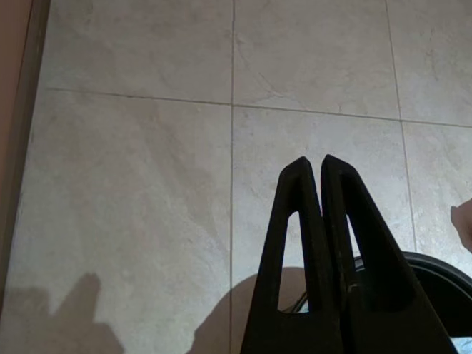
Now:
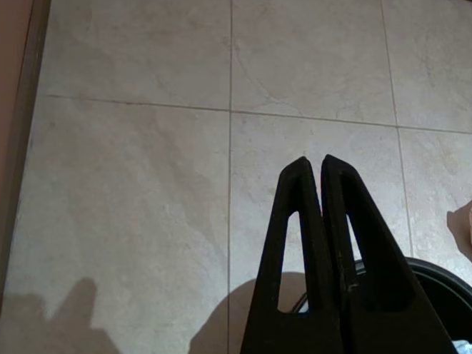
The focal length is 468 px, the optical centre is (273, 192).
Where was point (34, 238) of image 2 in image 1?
[36, 232]
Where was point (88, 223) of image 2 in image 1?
[90, 218]
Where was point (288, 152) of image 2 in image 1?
[290, 146]
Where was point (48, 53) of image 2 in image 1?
[49, 46]
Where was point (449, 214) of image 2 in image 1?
[453, 209]
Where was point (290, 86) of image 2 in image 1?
[293, 79]
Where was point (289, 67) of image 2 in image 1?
[292, 60]
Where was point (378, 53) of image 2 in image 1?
[381, 46]
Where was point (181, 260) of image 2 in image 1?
[183, 255]
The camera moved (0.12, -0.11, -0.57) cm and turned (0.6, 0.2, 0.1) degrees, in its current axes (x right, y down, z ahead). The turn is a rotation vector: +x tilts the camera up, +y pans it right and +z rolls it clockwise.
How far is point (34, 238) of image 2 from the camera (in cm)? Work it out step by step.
Match in image 1: (36, 232)
Lens distortion: small
Without the rotation = (36, 232) rotated by (-0.6, -0.2, -0.1) degrees = (34, 237)
Disparity in y = 237 - 238 = -1 px, too small to triangulate
Estimated depth ≈ 65.7 cm
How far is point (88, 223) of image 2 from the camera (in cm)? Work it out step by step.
Match in image 1: (90, 218)
Lens distortion: small
Without the rotation = (90, 218) rotated by (-0.6, -0.2, -0.1) degrees = (88, 223)
Disparity in x = 88 - 88 = 0 px, too small to triangulate
Estimated depth ≈ 68.2 cm
